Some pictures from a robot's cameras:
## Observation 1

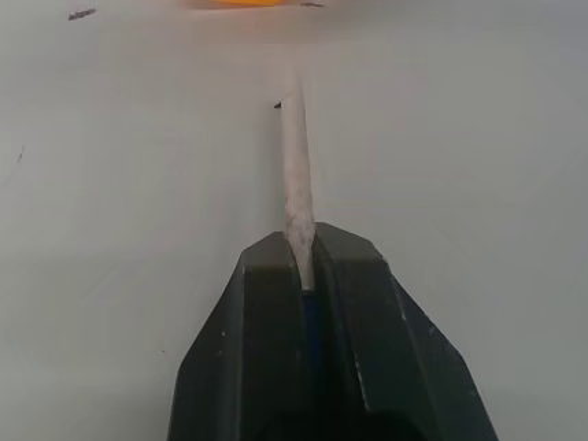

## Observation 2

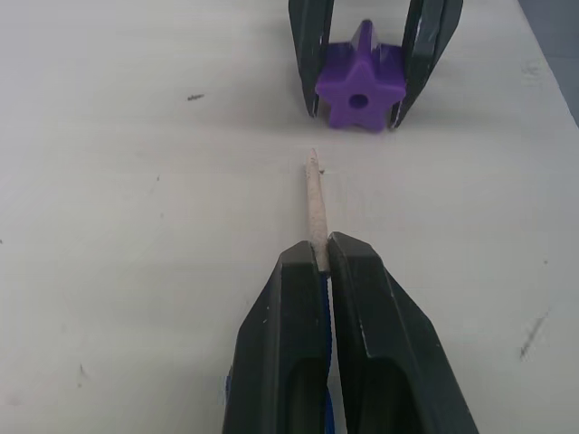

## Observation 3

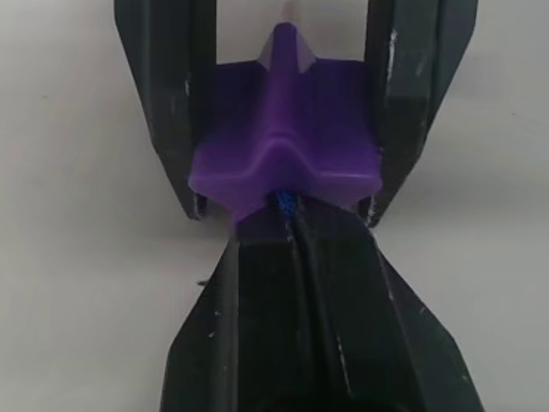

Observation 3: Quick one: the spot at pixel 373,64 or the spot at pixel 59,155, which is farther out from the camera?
The spot at pixel 59,155

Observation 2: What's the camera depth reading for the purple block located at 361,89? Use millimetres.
About 121 mm

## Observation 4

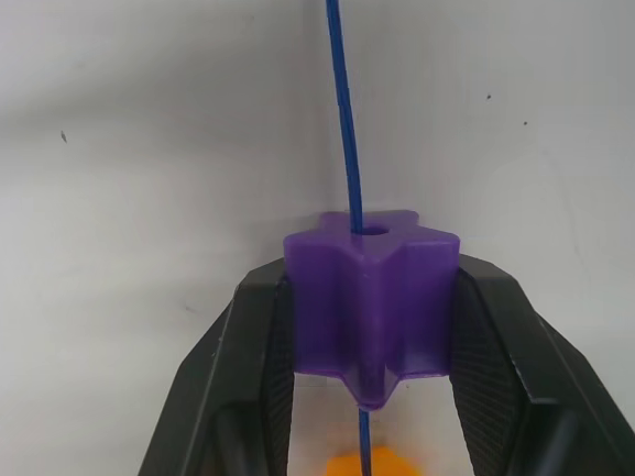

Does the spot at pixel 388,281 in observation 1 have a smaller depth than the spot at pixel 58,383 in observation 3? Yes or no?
Yes

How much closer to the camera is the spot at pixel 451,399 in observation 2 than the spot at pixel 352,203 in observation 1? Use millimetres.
58 mm

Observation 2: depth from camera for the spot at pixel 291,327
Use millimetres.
About 62 mm

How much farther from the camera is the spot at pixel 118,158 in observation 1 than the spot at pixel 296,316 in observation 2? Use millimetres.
52 mm

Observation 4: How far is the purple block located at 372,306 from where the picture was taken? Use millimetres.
About 75 mm

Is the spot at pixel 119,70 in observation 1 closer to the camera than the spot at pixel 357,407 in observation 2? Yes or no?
No

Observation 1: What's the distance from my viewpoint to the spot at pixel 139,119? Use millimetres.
About 121 mm

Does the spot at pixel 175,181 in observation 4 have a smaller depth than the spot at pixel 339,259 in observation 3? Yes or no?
No

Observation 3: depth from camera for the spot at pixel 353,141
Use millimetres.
About 97 mm

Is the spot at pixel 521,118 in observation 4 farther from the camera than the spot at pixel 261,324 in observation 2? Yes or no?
Yes

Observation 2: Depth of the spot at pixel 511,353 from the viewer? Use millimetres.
About 92 mm

